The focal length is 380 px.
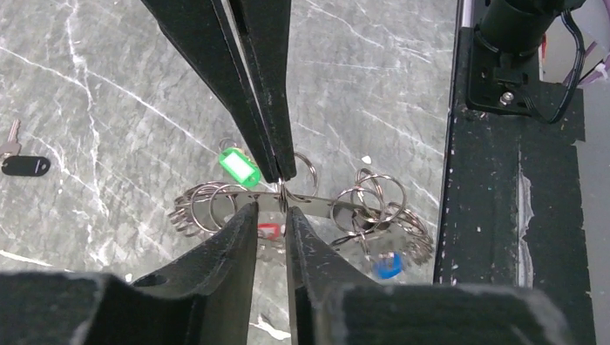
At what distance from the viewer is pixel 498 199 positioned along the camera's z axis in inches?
13.77

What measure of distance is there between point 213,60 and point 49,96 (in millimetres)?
419

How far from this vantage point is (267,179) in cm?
13.7

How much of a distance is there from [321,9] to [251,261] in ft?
1.382

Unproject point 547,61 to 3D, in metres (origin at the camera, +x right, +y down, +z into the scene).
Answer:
(0.265, -0.122, 0.421)

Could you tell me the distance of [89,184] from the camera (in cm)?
36.4

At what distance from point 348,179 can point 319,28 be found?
8.02 inches

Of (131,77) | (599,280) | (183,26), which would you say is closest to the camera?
(183,26)

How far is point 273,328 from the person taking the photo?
30.5 cm

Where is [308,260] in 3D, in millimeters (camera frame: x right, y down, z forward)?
(1, 21, 90)

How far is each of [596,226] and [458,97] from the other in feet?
0.553

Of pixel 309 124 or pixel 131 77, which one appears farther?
pixel 131 77

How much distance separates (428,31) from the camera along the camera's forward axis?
44.8cm

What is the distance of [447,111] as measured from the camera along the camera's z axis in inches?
15.61

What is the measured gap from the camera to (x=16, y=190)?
362mm

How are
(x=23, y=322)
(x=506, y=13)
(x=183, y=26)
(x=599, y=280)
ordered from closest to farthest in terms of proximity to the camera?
(x=23, y=322)
(x=183, y=26)
(x=599, y=280)
(x=506, y=13)

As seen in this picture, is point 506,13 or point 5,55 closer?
point 506,13

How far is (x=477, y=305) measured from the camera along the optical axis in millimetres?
33

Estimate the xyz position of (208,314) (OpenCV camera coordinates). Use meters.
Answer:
(-0.015, 0.022, 0.058)

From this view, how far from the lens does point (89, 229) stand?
0.343 meters

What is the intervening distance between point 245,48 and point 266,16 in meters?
0.011

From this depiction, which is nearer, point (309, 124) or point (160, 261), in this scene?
point (160, 261)

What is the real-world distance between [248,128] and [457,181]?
29.0 cm
